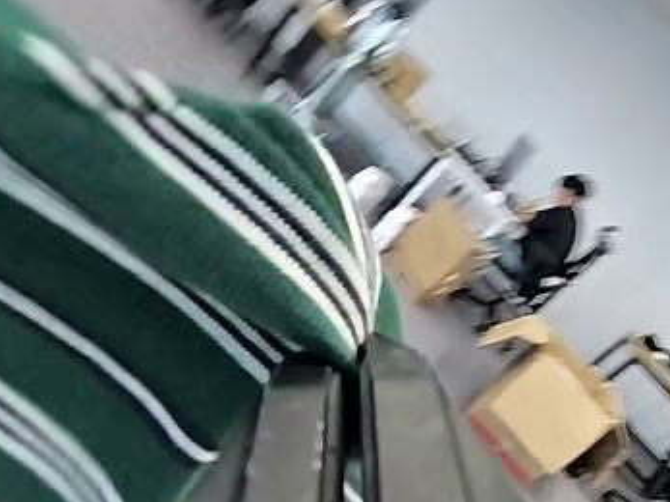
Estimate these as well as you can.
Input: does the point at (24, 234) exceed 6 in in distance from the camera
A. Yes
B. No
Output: B. No
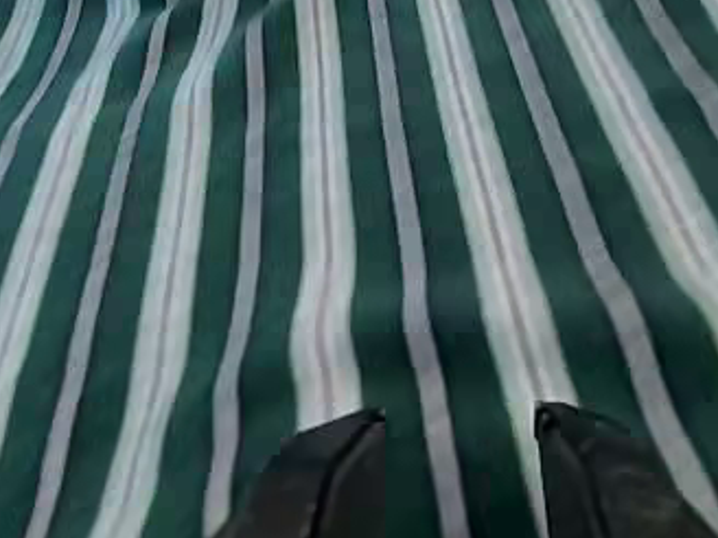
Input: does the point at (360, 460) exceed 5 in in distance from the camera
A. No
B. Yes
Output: A. No
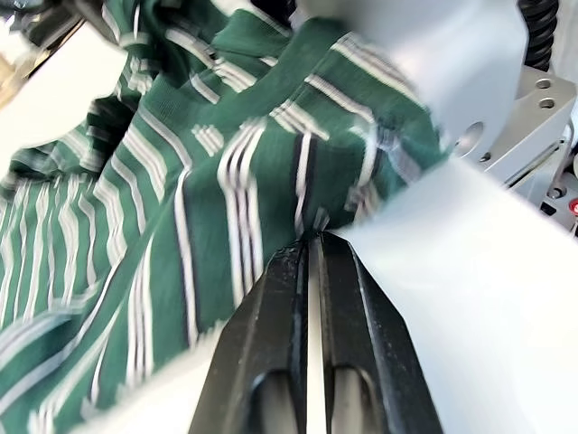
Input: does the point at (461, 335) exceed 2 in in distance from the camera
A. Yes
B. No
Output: A. Yes
